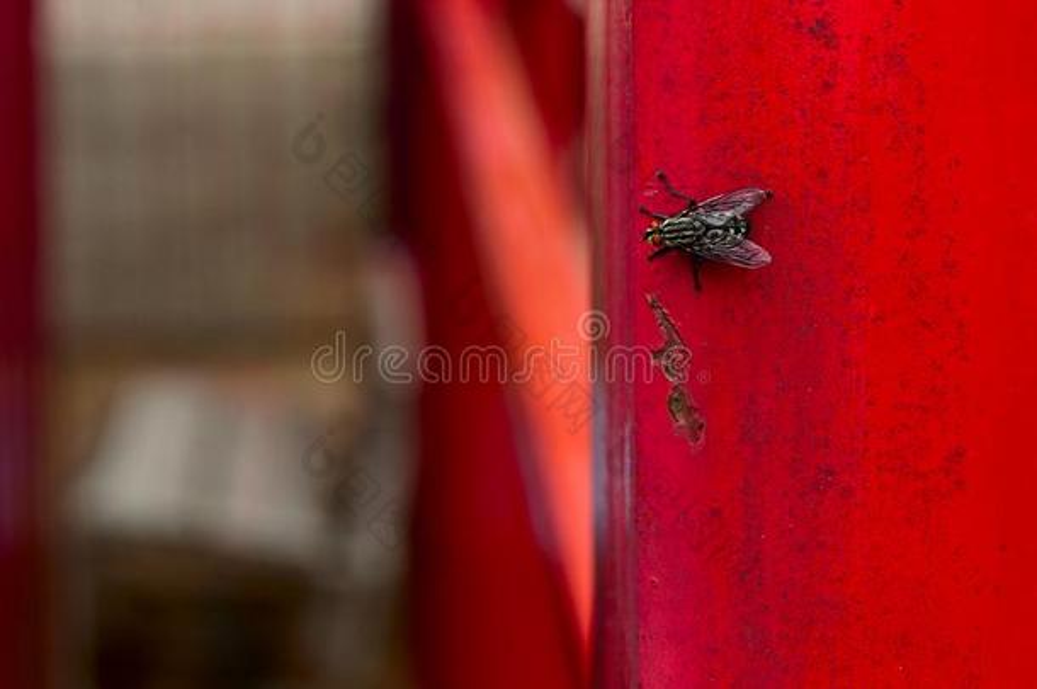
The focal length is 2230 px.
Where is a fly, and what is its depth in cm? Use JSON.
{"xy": [709, 228], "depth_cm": 20.5}
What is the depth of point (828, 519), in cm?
20.9
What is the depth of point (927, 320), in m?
0.21
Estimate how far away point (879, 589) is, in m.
0.21
